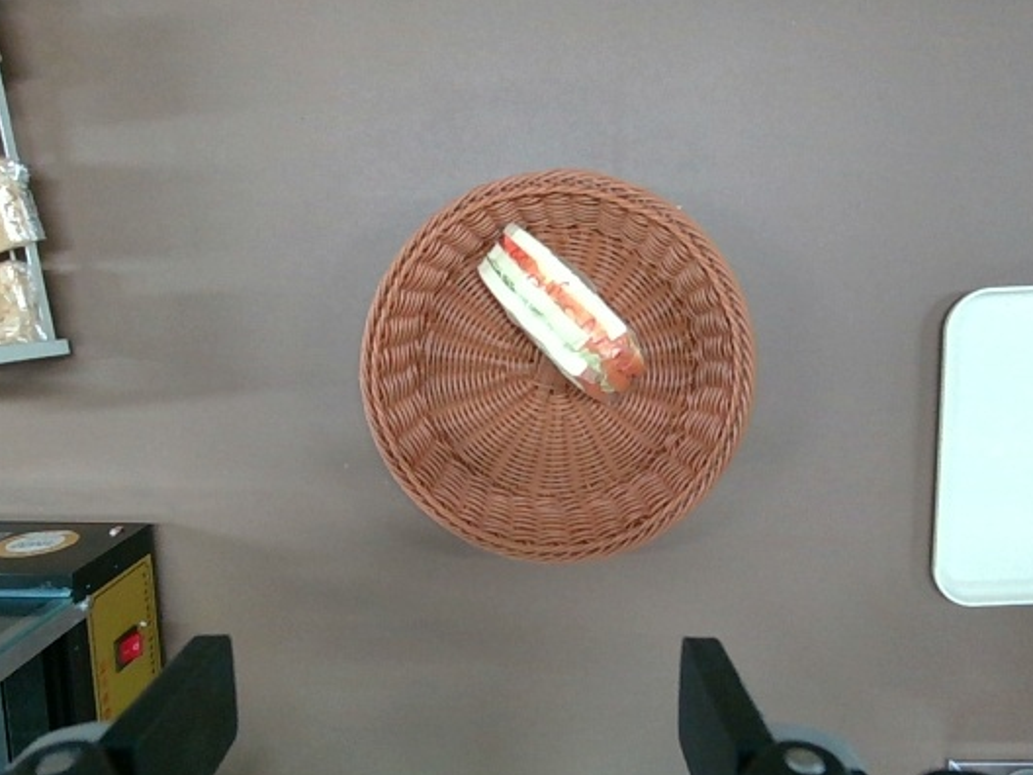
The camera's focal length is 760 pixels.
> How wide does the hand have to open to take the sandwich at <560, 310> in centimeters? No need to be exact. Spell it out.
Five centimetres
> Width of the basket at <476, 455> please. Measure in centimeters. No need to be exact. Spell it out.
Twenty-nine centimetres
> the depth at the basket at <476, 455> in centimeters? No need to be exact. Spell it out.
Sixty-two centimetres
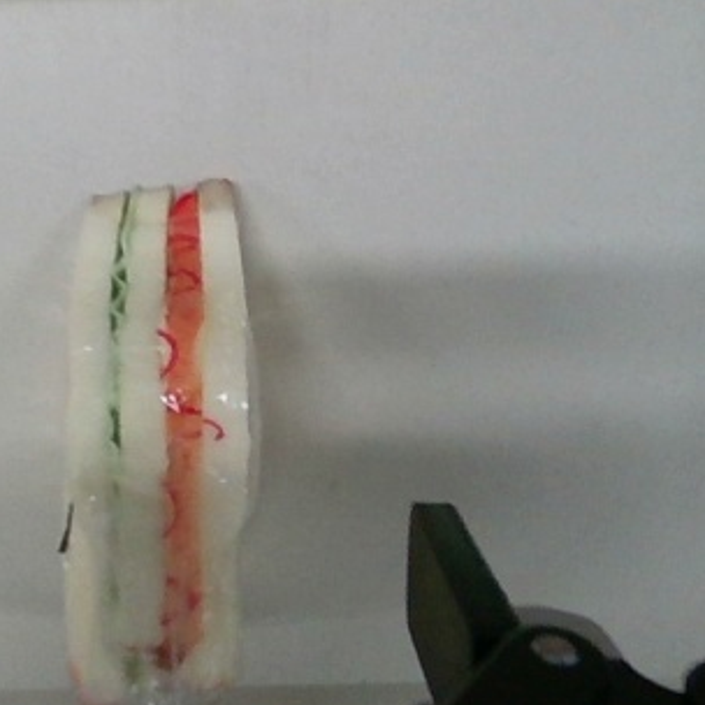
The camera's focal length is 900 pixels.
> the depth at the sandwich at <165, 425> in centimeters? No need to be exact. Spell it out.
Twenty-four centimetres
